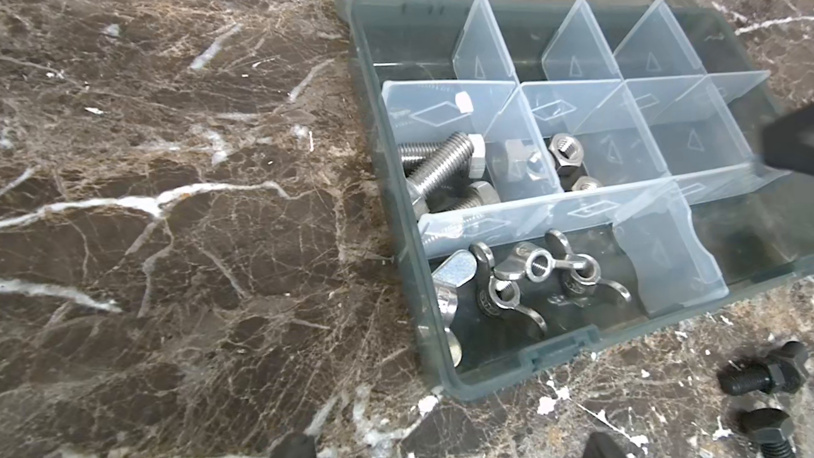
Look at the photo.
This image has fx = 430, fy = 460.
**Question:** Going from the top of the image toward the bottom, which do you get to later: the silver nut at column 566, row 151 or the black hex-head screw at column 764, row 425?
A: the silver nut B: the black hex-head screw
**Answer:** B

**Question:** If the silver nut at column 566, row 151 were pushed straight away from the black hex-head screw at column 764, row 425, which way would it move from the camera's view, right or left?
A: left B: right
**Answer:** A

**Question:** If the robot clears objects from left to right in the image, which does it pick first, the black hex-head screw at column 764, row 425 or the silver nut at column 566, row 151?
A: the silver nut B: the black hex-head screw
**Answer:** A

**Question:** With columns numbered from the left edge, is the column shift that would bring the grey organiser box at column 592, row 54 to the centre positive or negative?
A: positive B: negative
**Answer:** B

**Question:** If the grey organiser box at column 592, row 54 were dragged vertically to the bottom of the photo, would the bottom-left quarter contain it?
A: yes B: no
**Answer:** B

